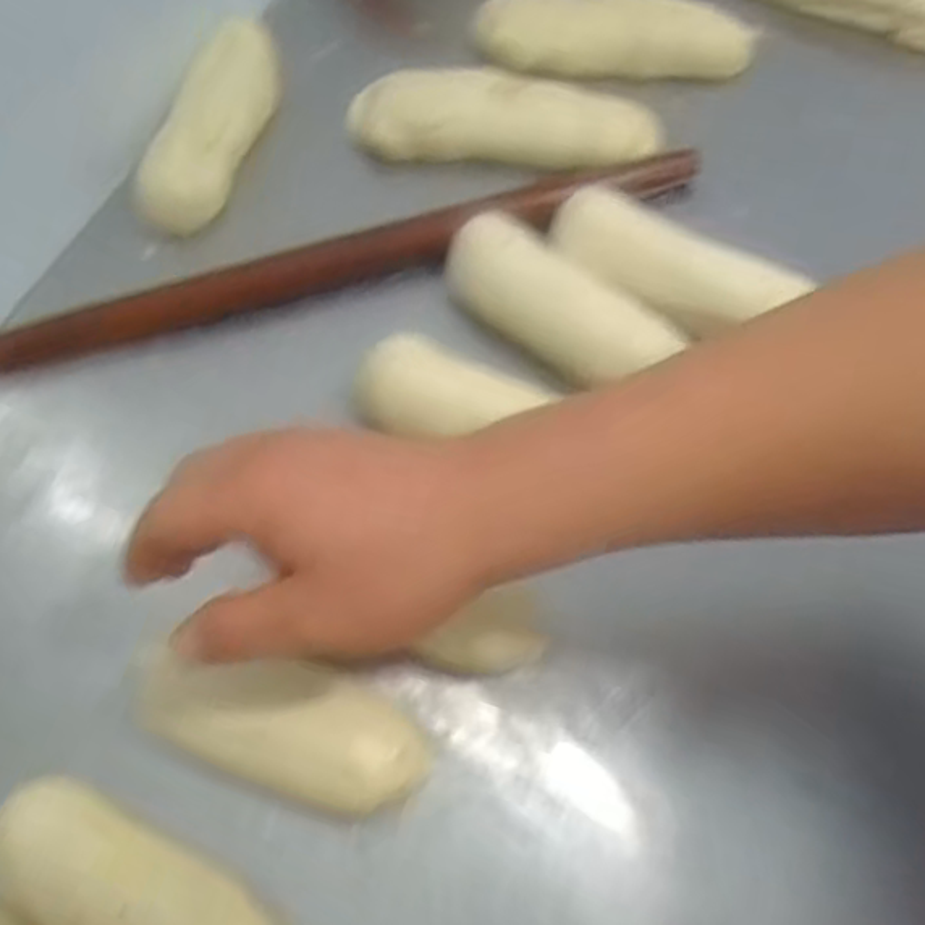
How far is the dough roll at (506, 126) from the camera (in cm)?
57.2
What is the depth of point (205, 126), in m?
0.56
